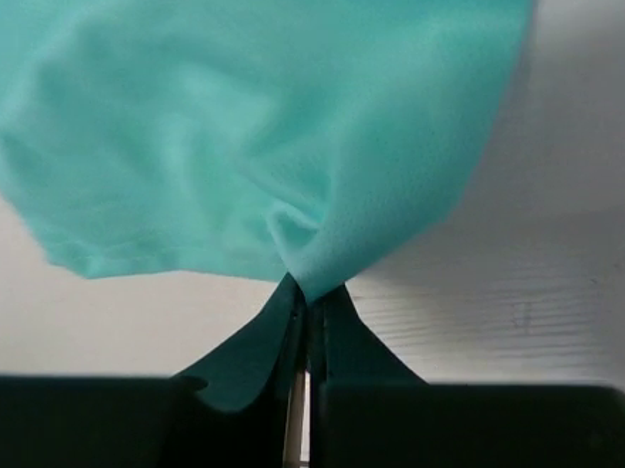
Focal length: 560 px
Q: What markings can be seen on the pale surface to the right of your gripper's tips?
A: Faint thin grey lines
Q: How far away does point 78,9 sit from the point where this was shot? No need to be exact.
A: Approx. 147 mm
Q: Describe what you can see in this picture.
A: Your dark gripper fingers are pinching a piece of teal fabric above a pale surface.
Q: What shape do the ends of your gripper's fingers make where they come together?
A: They taper inward to a narrow point, like a triangle.
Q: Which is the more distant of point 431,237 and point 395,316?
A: Point 395,316
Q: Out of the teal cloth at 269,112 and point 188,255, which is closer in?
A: The teal cloth at 269,112
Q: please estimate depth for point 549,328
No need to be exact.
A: Approx. 160 mm
